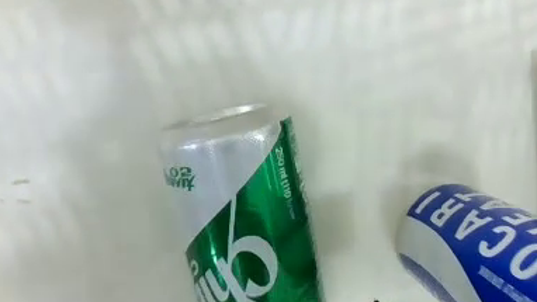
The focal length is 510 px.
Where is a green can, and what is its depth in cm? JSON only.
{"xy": [250, 271], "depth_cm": 18.0}
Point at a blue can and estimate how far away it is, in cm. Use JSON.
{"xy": [518, 291], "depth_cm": 13.5}
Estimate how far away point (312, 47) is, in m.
0.209
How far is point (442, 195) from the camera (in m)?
0.210
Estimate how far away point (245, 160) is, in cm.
17.3
